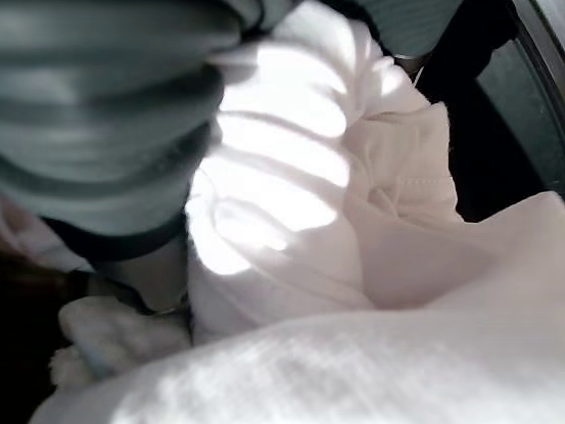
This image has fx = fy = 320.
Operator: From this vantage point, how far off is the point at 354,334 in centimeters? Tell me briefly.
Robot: 8.5 centimeters from the camera.
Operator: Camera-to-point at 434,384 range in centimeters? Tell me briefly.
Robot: Approximately 7.2 centimeters.
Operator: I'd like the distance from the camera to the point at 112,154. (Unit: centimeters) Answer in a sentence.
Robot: The depth is 7.3 centimeters.
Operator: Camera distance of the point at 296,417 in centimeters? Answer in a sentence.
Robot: Its depth is about 7.1 centimeters.
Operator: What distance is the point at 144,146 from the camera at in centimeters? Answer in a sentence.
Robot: It's roughly 7.6 centimeters from the lens.
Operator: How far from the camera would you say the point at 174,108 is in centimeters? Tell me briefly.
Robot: 7.4 centimeters.
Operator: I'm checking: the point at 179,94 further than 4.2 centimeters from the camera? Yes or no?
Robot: yes
